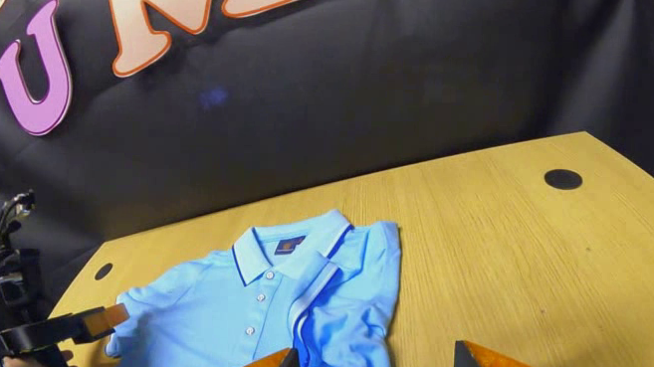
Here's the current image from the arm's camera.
(1) What is the depth separation between pixel (488, 363) and pixel (153, 51), the farther of the two?
Solution: Around 31.1 cm
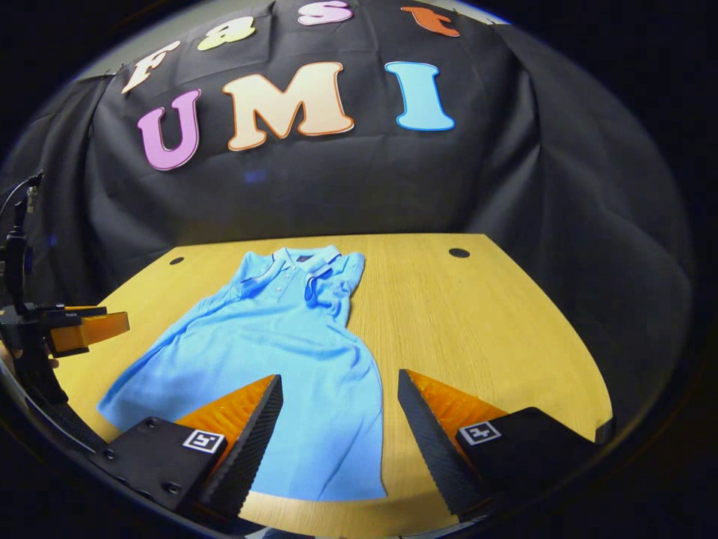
(2) What is the depth separation between pixel (200, 366) and pixel (475, 312), the farther of the two?
Solution: Around 10.0 cm
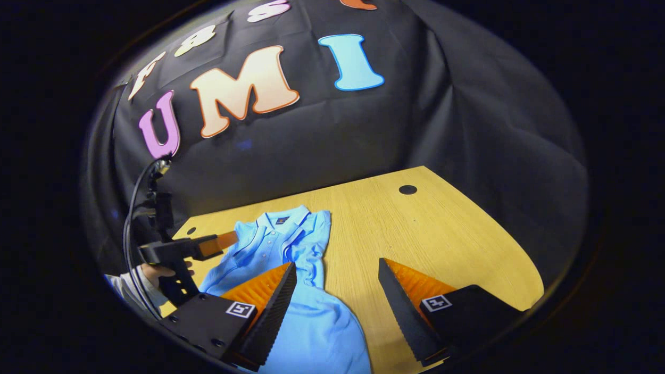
(3) What is the depth separation between pixel (281, 308) and pixel (448, 153), the farther of the two?
Solution: Around 52.6 cm
